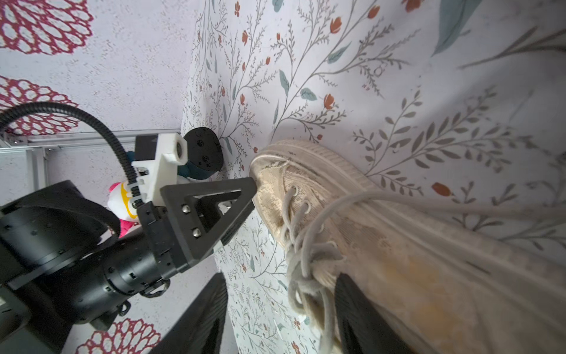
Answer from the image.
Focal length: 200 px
In this picture, how far from the camera is point (92, 309) (metres)? Answer in a sentence.
It's 0.180m away.
Distance from point (262, 23) to point (92, 309) (metres)? Tell me briefly.
Around 0.321m.
Does point (128, 237) lie farther from the camera than point (197, 337)? Return a boolean.
true
What distance is point (364, 106) from the camera at (metres)? Tell me briefly.
Depth: 0.149m.
Compute the depth of point (262, 23) in camera coordinates. [metres] Tell me briefly.
Approximately 0.232m.
what is distance of point (148, 117) to the camera
[metres] Tell me briefly.
0.649m from the camera.
